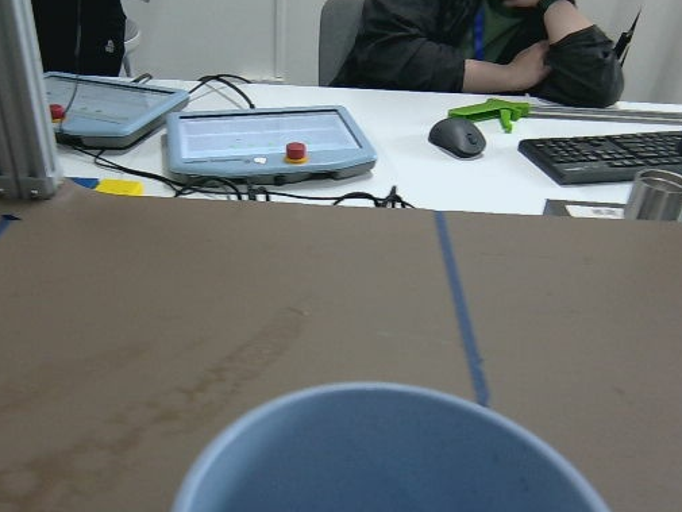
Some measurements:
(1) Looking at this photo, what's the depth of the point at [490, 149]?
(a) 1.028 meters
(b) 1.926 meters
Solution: a
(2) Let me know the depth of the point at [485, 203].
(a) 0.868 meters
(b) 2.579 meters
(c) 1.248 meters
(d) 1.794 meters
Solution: a
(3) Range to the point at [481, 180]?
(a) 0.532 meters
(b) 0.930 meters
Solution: b
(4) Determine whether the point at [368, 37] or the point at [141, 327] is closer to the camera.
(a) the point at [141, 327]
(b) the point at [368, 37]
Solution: a
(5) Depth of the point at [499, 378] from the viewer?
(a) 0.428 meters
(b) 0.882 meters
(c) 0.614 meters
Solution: a
